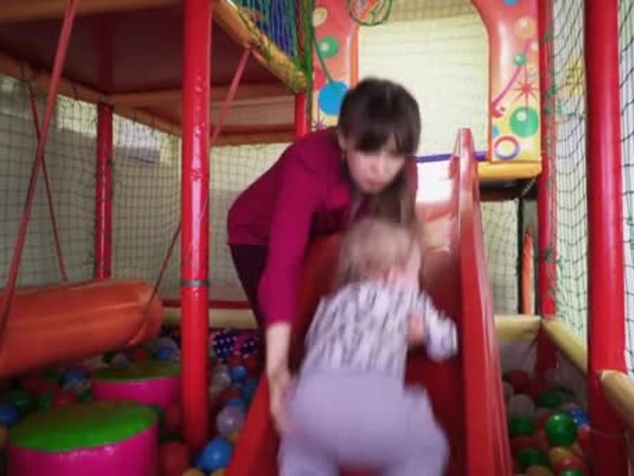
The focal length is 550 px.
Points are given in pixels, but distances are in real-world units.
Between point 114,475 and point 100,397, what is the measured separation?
1.81 ft

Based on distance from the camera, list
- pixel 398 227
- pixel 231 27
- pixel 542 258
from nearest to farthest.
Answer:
1. pixel 398 227
2. pixel 231 27
3. pixel 542 258

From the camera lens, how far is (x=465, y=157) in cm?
134

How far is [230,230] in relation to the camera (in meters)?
1.44

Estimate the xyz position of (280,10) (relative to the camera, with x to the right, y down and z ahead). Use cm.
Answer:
(-15, -94, 228)

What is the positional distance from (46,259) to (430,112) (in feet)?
6.53

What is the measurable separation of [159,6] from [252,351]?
1539 millimetres

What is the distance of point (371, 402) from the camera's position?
2.62 feet

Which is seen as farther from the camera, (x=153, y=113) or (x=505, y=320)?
(x=153, y=113)

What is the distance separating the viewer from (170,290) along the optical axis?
3735 millimetres

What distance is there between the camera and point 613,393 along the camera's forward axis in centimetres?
96

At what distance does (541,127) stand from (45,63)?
2.04m

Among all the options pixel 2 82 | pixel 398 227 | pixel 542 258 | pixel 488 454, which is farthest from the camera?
pixel 2 82

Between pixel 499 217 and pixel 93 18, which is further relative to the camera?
pixel 499 217

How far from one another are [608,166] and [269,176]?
2.48 ft

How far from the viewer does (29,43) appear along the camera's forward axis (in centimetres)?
212

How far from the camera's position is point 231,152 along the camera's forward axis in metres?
4.06

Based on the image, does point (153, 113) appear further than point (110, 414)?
Yes

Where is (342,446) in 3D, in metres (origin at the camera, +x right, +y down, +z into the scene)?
(0.04, 0.31, 0.82)

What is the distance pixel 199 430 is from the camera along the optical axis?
1450 mm

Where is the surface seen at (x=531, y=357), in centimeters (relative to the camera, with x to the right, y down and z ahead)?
(84, 46, 212)

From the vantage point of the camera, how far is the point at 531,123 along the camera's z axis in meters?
2.10

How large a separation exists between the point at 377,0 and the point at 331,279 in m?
1.48
